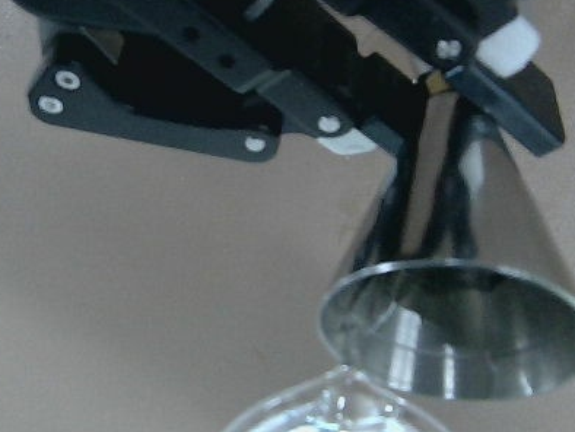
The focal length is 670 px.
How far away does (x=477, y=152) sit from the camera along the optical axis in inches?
4.92

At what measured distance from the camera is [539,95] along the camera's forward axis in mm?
144

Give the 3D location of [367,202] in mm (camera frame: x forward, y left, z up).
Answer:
(380, -44, 8)

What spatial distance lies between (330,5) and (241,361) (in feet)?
1.22

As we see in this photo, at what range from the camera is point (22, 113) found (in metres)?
0.42

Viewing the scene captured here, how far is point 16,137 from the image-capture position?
427 mm

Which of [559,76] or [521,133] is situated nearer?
[521,133]

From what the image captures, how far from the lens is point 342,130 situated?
0.14 metres

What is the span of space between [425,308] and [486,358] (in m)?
0.01

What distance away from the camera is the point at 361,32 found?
0.34m

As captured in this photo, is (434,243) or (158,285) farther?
(158,285)

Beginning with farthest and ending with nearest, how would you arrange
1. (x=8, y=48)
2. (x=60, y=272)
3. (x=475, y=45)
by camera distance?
(x=60, y=272), (x=8, y=48), (x=475, y=45)

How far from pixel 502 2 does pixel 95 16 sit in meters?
0.07

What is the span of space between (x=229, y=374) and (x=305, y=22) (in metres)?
0.36

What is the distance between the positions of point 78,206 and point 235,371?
15.4 cm

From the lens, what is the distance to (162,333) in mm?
468

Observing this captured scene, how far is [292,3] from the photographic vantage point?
0.14 metres

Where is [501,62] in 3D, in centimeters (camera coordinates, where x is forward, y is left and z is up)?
(13.1, -4.1, 3.0)

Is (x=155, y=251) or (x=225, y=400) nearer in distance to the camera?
(x=155, y=251)

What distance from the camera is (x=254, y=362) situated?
0.46 m

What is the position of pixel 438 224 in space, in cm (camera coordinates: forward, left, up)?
(10.6, -2.3, -0.1)

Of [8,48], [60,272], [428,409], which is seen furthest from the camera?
[60,272]
